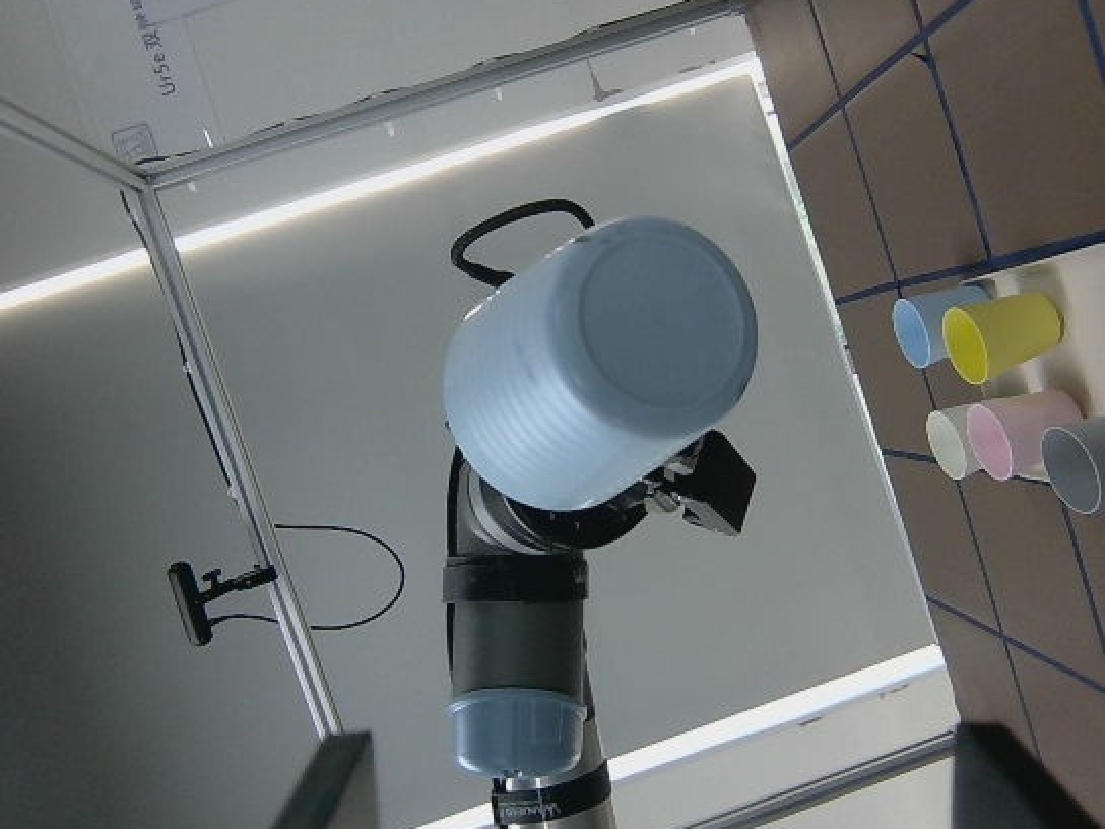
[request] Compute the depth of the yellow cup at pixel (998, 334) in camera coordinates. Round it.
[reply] The camera is 86 centimetres from the yellow cup at pixel (998, 334).
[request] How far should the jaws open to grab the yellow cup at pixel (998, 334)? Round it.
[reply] Maybe 6 centimetres.
